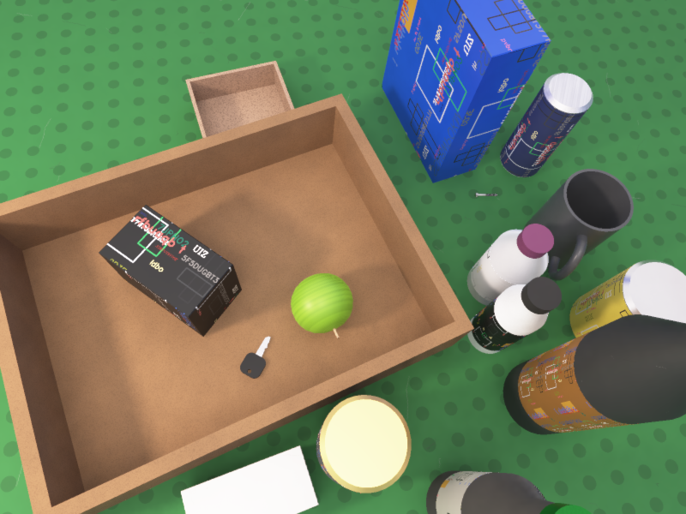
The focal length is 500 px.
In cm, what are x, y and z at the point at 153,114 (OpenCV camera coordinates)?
(-23.9, -18.0, 63.2)

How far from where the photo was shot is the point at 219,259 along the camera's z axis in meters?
0.479

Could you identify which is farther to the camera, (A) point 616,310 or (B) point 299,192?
(B) point 299,192

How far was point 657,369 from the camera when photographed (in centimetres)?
32.5

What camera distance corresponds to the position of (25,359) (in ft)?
1.485

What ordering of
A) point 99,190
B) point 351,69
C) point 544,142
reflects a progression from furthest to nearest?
point 351,69 → point 544,142 → point 99,190

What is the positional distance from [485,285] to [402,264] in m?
0.092

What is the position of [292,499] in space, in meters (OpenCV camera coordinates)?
(-0.044, 0.213, 0.441)

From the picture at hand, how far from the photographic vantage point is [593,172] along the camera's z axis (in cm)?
52.5

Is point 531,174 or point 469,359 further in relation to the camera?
point 531,174

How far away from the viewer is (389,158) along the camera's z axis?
63.3 centimetres

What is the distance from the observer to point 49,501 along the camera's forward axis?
39.7 centimetres

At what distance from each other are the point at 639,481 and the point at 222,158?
552 mm

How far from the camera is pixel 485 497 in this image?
353 millimetres

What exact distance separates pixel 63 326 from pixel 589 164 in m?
0.655

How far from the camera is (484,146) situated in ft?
1.924

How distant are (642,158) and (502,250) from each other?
1.060 feet
